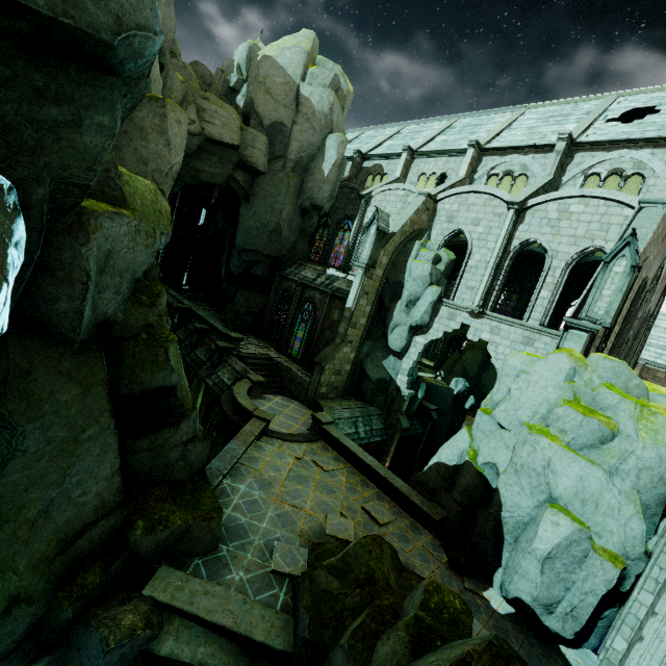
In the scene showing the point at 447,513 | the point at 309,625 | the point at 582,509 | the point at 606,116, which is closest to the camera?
the point at 309,625

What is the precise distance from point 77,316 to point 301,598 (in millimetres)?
8051

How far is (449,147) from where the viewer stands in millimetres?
26781

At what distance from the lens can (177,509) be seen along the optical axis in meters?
8.91

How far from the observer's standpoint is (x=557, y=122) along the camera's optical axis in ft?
76.9

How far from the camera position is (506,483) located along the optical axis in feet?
37.7

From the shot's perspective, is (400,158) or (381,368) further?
(400,158)

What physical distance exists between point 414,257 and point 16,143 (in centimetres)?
2012

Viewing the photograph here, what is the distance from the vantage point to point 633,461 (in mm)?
9359

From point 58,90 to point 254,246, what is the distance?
21657mm

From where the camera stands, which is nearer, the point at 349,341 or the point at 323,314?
the point at 349,341

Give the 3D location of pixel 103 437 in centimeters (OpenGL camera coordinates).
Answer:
(-523, -238, -759)

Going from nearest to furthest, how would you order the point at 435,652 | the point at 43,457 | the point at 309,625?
the point at 435,652
the point at 43,457
the point at 309,625

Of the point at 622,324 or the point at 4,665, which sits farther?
the point at 622,324

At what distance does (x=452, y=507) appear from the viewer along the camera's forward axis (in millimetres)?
13383

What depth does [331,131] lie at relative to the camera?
82.8 ft

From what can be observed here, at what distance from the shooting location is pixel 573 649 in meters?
9.95

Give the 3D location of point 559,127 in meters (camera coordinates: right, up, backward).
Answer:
(15.49, 14.07, -22.80)

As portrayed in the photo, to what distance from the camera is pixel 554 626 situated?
9.59 metres

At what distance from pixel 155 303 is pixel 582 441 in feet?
45.5

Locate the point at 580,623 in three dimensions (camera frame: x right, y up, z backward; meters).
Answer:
(6.84, -8.05, -9.22)

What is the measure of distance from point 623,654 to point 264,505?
11.0 m

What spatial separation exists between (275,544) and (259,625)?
230cm
